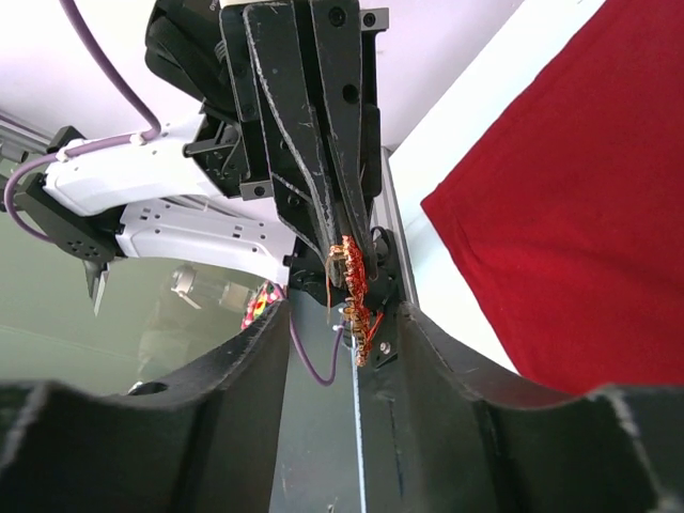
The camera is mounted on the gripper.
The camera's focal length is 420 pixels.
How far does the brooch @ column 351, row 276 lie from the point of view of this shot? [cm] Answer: 17.2 cm
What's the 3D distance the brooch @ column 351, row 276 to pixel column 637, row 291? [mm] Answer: 239 mm
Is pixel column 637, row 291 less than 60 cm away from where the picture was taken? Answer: yes
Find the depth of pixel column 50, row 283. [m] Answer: 1.091 m
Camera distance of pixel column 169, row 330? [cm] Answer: 129.7 cm
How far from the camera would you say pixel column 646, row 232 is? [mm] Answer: 304 mm
